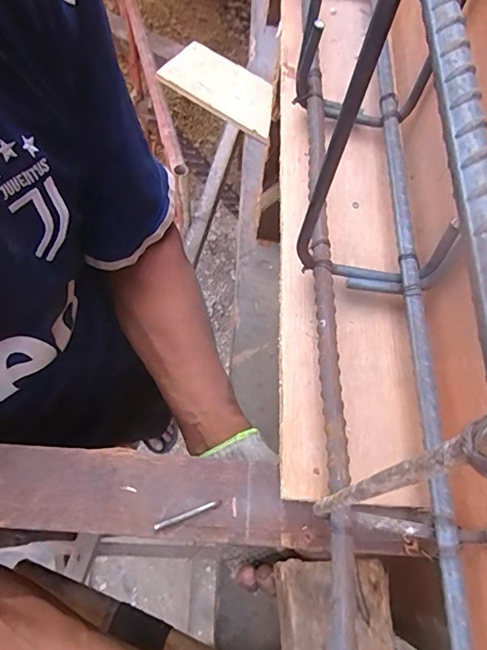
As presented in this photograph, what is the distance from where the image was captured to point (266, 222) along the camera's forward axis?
2.048 feet

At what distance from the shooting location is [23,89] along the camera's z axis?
9.20 inches

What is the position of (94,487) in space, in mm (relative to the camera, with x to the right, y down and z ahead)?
(-92, 100, 290)

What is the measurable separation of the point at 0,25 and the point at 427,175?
0.277 meters

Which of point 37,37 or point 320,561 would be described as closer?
point 37,37

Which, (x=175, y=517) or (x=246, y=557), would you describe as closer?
(x=175, y=517)

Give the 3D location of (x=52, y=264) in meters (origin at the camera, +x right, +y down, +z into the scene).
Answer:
(-0.120, -0.038, 0.296)

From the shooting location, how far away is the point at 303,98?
0.367 meters

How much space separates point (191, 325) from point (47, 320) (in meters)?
0.137

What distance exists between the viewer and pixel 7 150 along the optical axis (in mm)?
236

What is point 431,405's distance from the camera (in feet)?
0.883

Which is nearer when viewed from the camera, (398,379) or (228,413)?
(398,379)

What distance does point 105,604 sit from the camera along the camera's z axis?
44.8cm

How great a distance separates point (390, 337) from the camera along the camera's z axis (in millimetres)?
323

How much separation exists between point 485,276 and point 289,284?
8.95 inches

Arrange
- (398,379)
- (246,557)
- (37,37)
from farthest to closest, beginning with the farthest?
1. (246,557)
2. (398,379)
3. (37,37)

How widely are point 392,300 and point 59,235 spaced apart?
0.225 m

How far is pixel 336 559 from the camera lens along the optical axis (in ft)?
0.770

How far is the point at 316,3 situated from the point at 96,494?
0.349m

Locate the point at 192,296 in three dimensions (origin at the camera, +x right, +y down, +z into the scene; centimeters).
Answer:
(-4.8, -2.7, 44.1)

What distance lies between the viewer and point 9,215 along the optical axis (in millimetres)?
251

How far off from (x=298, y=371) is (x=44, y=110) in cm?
20.9

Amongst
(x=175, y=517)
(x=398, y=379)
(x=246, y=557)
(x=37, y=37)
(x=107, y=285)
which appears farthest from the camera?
(x=107, y=285)
